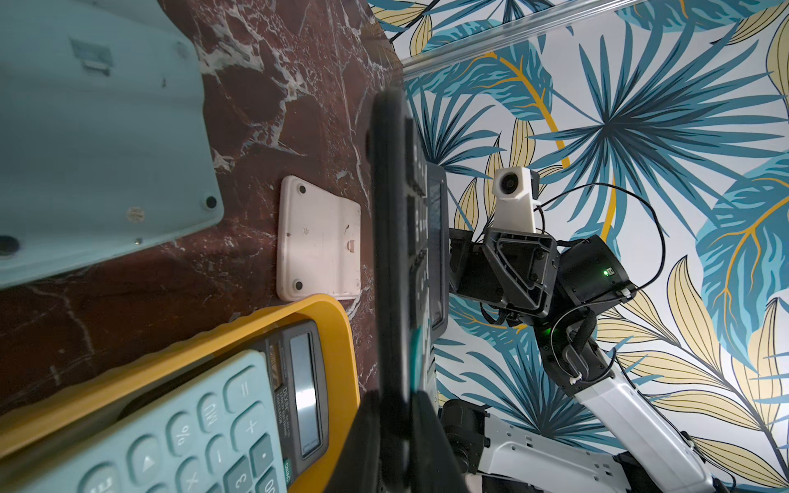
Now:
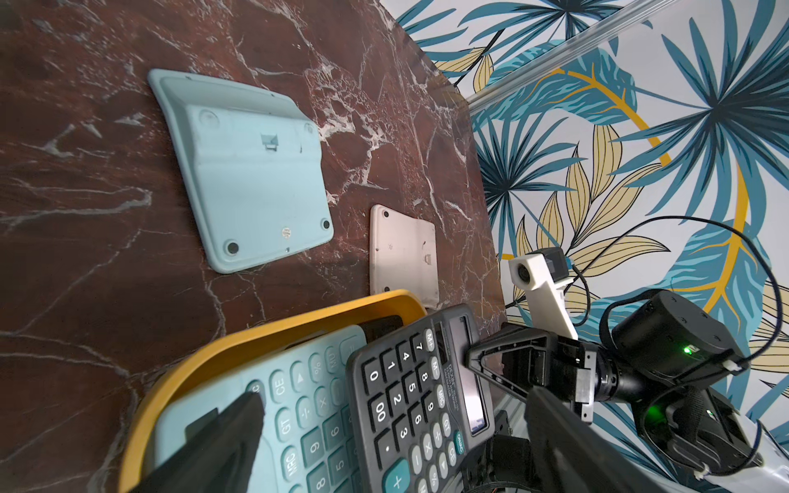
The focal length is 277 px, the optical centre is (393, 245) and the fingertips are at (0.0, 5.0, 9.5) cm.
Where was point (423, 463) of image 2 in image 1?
out of view
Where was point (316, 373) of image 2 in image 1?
[180, 443]
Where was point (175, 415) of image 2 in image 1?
out of view
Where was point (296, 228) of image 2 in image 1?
[154, 208]
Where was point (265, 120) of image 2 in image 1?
[81, 14]
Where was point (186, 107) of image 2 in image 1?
out of view
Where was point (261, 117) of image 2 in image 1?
[71, 5]
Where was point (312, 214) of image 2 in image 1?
[185, 188]
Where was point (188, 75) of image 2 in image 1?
out of view
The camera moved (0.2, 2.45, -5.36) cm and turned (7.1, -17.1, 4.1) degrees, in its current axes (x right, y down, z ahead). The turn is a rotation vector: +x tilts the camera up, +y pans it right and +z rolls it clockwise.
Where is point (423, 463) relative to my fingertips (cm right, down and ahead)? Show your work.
Same point in image 1: out of view, so can't triangulate
Depth by eye ≈ 19.6 cm
Right of the camera ≈ 2.1 cm
Down from the camera ≈ 14.5 cm
From the fingertips = (right, down, depth) - fingertips = (2.1, 14.5, 19.6) - (0.0, 5.0, 9.5) = (2.1, 9.5, 10.1) cm
Between the fingers? no
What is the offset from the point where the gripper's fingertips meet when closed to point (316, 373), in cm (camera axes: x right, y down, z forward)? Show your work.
Same point in image 1: (180, 443)
Lens distortion: small
With the camera's turn undone = (180, 443) rotated by (-7.1, 17.1, -4.1) degrees = (290, 473)
Shift in y = 473 - 373 = 100 px
Pixels from centre = 473 - 245 = 228 px
Depth = (focal length * move down - pixels from centre * move ahead) / shift = (277 * 2.45 - 228 * (-5.36)) / 100 = (678.65 - (-1222.08)) / 100 = 1900.73 / 100 = 19.0 cm
Right of the camera ≈ -5.3 cm
Down from the camera ≈ 8.2 cm
From the fingertips = (right, down, depth) - fingertips = (-5.3, 8.2, 19.0) - (0.0, 5.0, 9.5) = (-5.3, 3.2, 9.5) cm
Between the fingers? no
